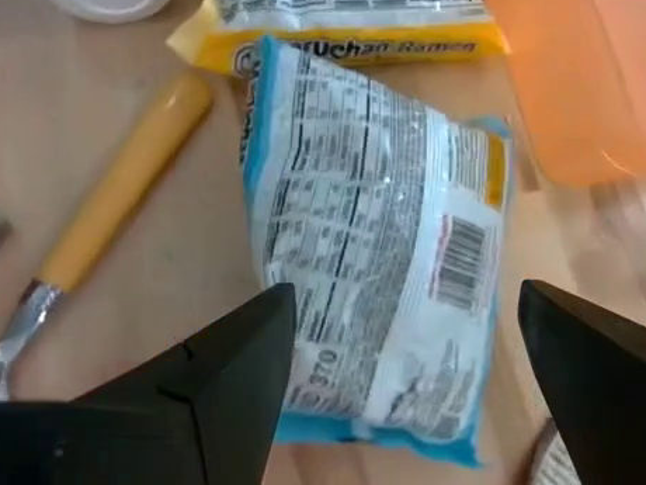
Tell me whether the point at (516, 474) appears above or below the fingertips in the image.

In the image, the point at (516, 474) is below the fingertips.

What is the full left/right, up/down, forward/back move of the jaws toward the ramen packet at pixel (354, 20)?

The displacement from the fingertips to the ramen packet at pixel (354, 20) in the end-effector frame is 19mm left, 69mm up and 99mm forward.

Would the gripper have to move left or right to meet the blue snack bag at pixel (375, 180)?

To bring the tool in line with the blue snack bag at pixel (375, 180), nudge it left.

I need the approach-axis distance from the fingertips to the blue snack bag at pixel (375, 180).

The blue snack bag at pixel (375, 180) lies ahead of the gripper tips, along the gripper axis, by 47mm.

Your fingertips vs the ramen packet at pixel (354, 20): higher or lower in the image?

In the image, the fingertips appear lower than the ramen packet at pixel (354, 20).

